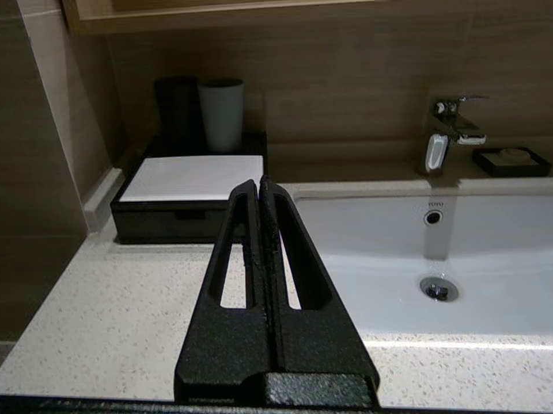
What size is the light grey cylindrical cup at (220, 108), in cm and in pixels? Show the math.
Actual size ≈ 12.4 cm
Endpoints: (220, 79), (220, 152)
Size in the image = 152 - 79 = 73 px
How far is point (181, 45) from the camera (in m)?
0.641
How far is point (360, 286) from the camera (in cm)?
63.5
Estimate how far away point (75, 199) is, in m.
0.533
